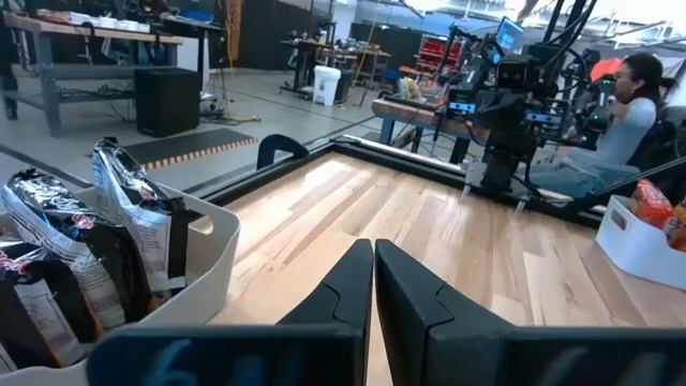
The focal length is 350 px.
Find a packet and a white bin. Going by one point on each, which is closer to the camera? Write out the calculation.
Packet: at (136, 205), depth ≈ 23.5 cm
White bin: at (632, 241), depth ≈ 50.4 cm
Comparison: 23.5 < 50.4
Closer: packet
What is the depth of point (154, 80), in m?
3.204
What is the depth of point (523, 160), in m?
0.687
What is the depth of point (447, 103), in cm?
60.0
